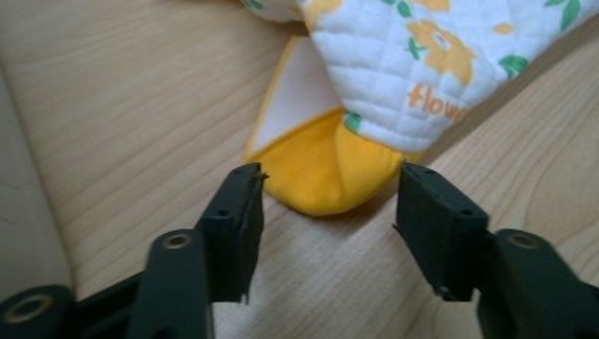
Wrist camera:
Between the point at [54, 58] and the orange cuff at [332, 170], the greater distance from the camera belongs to the point at [54, 58].
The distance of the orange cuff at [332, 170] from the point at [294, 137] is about 2 centimetres.
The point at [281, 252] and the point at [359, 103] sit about 6 centimetres from each other.
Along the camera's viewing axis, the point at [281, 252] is 11 centimetres out.
